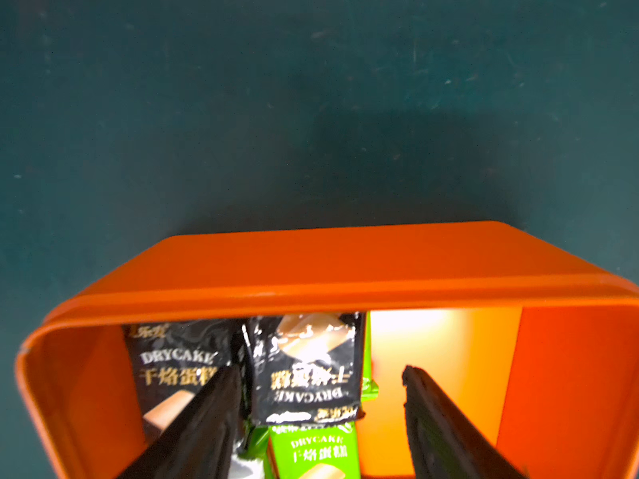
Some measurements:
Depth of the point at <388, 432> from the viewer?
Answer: 15.4 centimeters
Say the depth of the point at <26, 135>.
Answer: 11.2 centimeters
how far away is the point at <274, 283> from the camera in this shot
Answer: 7.3 centimeters
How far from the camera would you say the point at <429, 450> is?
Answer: 7.9 centimeters
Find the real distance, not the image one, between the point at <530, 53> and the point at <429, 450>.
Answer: 13.4 centimeters
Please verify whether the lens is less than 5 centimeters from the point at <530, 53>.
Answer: no
